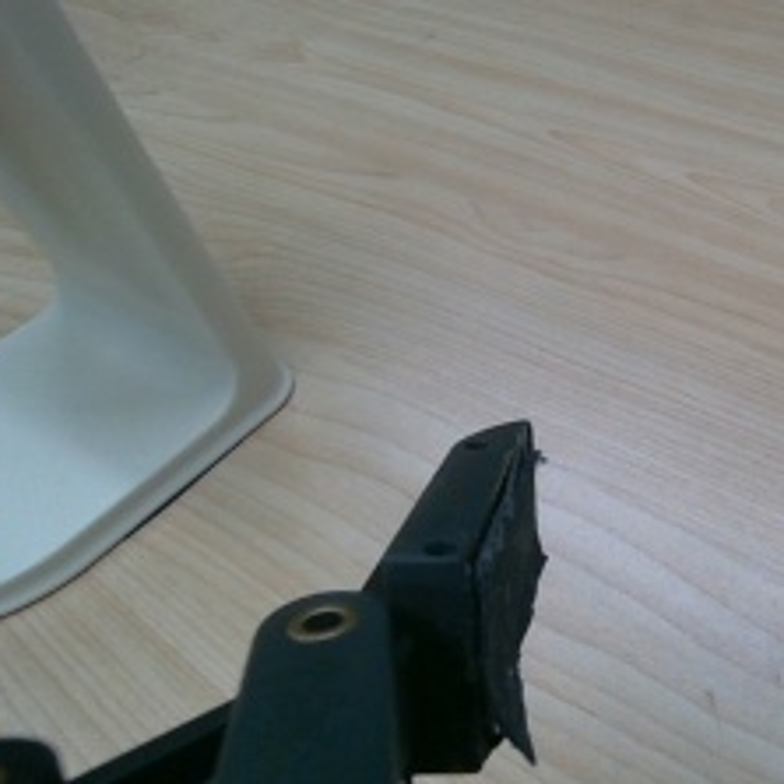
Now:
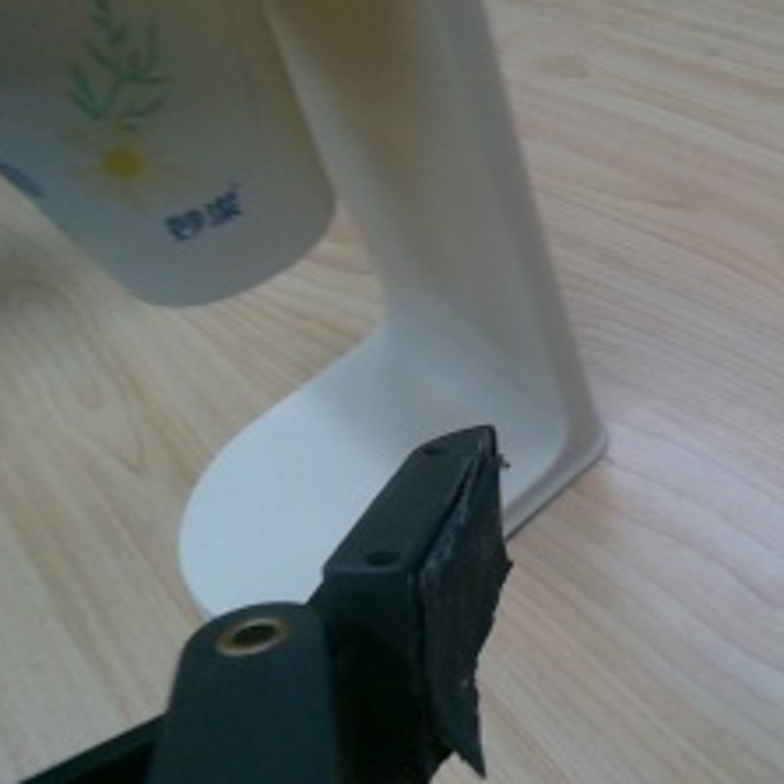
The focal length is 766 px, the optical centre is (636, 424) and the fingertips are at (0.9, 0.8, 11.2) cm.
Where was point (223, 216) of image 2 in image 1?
out of view
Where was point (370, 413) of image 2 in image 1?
[40, 389]
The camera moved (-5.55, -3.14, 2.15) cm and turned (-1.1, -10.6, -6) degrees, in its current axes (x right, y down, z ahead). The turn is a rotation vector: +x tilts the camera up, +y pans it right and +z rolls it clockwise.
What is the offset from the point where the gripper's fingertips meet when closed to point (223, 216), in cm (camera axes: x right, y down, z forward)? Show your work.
Same point in image 1: out of view, so can't triangulate
Depth ≈ 15.1 cm
Right of the camera = (x - centre x) × depth / focal length = (223 - 636) × 15.1 / 766 = -8.1 cm
Down from the camera = (y - centre y) × depth / focal length = (216 - 424) × 15.1 / 766 = -4.1 cm
From the fingertips = (right, down, depth) - fingertips = (-8.1, -4.1, 15.1) - (0.9, 0.8, 11.2) = (-9.0, -4.9, 3.9) cm
Would the fingertips close on that exact spot? no
